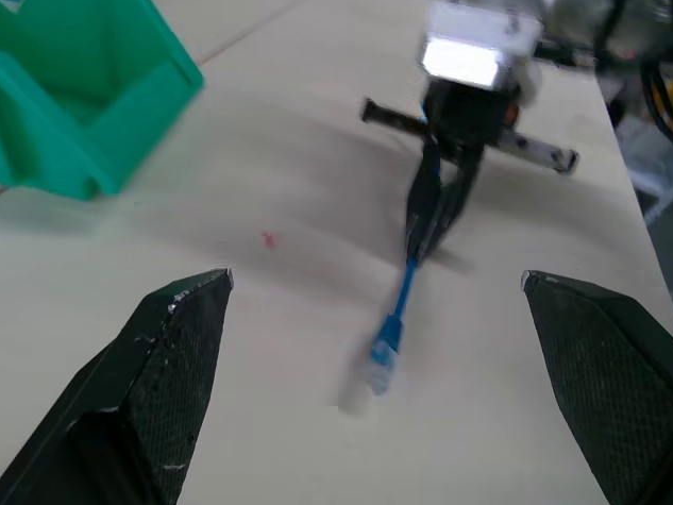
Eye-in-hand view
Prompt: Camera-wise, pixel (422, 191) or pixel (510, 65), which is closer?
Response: Pixel (510, 65).

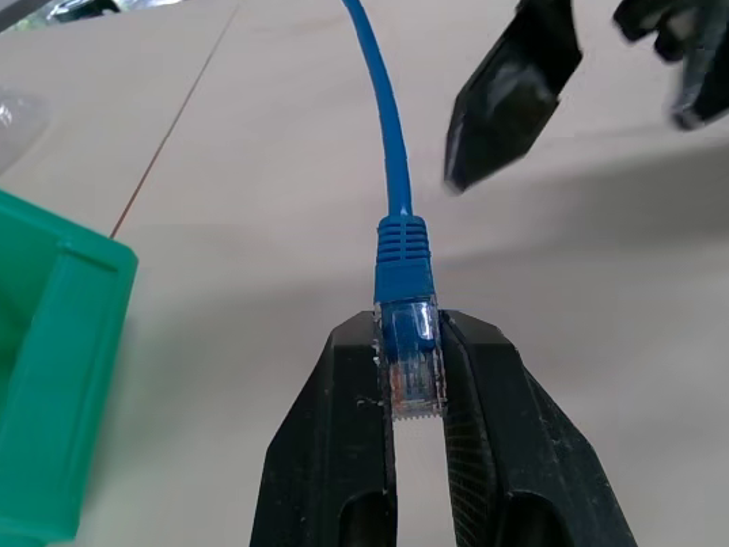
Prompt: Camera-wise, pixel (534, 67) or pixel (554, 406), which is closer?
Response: Pixel (554, 406).

